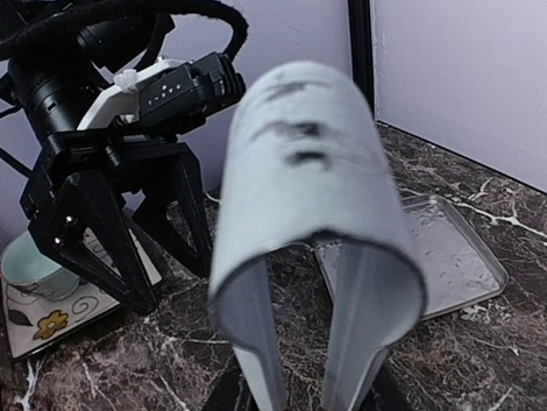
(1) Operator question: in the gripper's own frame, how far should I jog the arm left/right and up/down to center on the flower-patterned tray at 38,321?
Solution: 30.9 cm left, 23.6 cm down
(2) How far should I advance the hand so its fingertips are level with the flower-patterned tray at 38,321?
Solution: 18.6 cm
